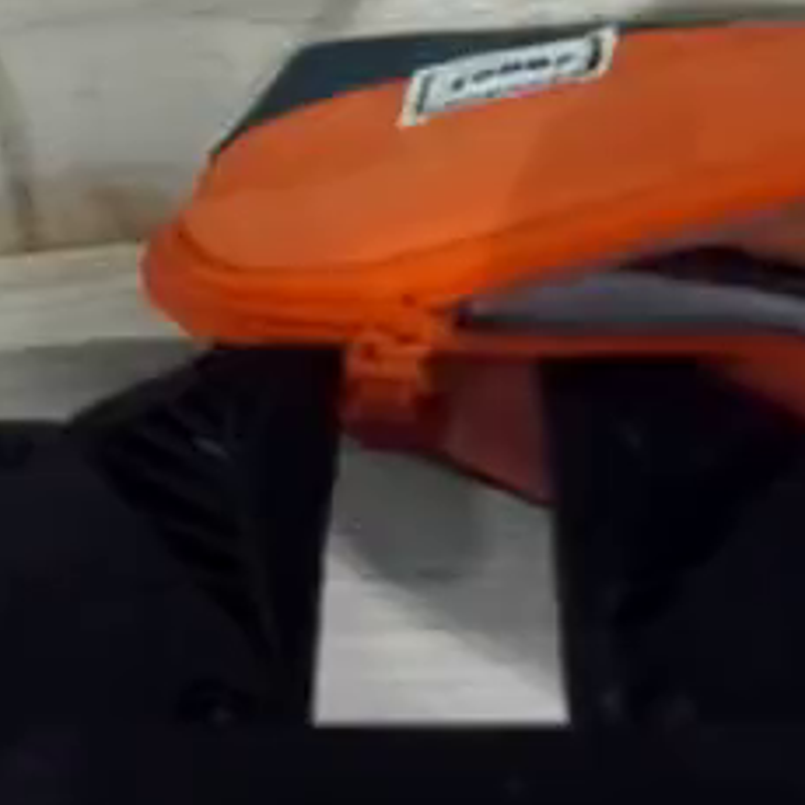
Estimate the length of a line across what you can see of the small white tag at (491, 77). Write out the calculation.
Actual size ≈ 3.5 cm
Opposite edges: (406, 99), (612, 46)
Size in the image = √((612 - 406)² + (99 - 46)²) = 213 px
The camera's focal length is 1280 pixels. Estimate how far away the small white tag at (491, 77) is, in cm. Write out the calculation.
Depth = focal length × actual size / size in the image = 1280 × 3.5 / 213 = 21.0 cm
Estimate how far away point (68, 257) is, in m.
0.283
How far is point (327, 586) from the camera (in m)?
0.284
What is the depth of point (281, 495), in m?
0.169
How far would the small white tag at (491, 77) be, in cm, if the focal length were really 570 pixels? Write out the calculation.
Depth = focal length × actual size / size in the image = 570 × 3.5 / 213 = 9.4 cm
